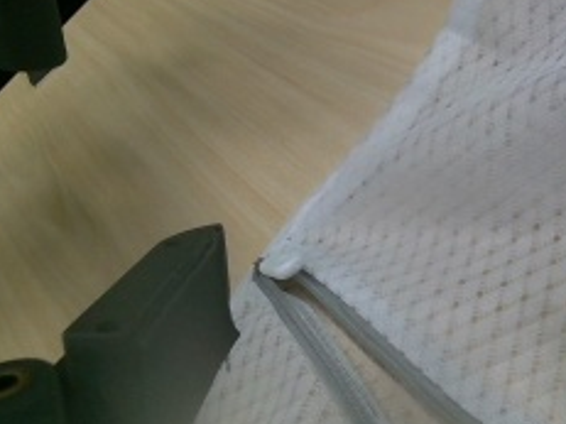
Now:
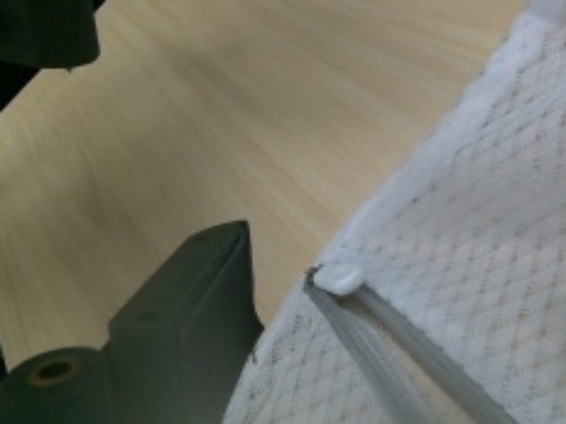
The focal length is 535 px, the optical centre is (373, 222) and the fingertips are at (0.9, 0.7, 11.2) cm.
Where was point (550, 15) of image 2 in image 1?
[465, 32]
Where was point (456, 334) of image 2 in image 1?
[383, 311]
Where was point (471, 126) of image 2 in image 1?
[399, 129]
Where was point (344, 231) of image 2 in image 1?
[289, 226]
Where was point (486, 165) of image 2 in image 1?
[408, 162]
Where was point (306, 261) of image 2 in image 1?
[255, 253]
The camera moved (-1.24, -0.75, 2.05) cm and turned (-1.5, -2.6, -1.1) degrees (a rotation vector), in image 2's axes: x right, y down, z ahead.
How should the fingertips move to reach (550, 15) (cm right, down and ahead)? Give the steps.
Same point in image 1: (465, 32)
Lens distortion: small
Without the rotation = (465, 32) rotated by (1.5, 2.6, 1.1) degrees = (495, 16)
Disparity in x = 495 - 550 = -55 px
Pixels from centre = 495 - 373 = 122 px
Depth = (focal length * move right - pixels from centre * move ahead) / disparity = (535 * (-1.24) - 122 * 2.05) / (-55) = (-663.4 - 250.1) / (-55) = -913.5 / (-55) = 16.6 cm
Right of the camera = (x - centre x) * depth / focal length = (550 - 373) * 16.6 / 535 = 5.5 cm
Down from the camera = (y - centre y) * depth / focal length = (15 - 222) * 16.6 / 535 = -6.4 cm
From the fingertips = (right, down, depth) - fingertips = (5.5, -6.4, 16.6) - (0.9, 0.7, 11.2) = (4.6, -7.1, 5.4) cm
Between the fingers? no
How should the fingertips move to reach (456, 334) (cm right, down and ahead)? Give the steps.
Same point in image 1: (383, 311)
Lens distortion: small
Without the rotation = (383, 311) rotated by (1.5, 2.6, 1.1) degrees = (406, 297)
Disparity in x = 406 - 456 = -50 px
Pixels from centre = 406 - 373 = 33 px
Depth = (focal length * move right - pixels from centre * move ahead) / disparity = (535 * (-1.24) - 33 * 2.05) / (-50) = (-663.4 - 67.65) / (-50) = -731.05 / (-50) = 14.6 cm
Right of the camera = (x - centre x) * depth / focal length = (456 - 373) * 14.6 / 535 = 2.3 cm
Down from the camera = (y - centre y) * depth / focal length = (334 - 222) * 14.6 / 535 = 3.1 cm
From the fingertips = (right, down, depth) - fingertips = (2.3, 3.1, 14.6) - (0.9, 0.7, 11.2) = (1.4, 2.4, 3.4) cm
Between the fingers? no
